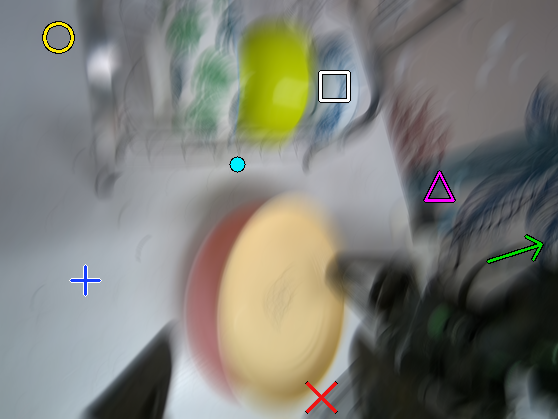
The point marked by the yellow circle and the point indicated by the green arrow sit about 88.7 cm from each other.
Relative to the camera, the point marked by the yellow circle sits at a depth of 21.6 cm.
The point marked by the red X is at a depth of 34.6 cm.
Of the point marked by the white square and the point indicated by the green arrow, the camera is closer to the point marked by the white square.
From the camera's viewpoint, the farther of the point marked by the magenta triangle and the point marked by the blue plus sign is the point marked by the magenta triangle.
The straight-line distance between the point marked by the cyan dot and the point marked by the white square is 15.1 cm.
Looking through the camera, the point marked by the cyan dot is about 32.6 cm away.
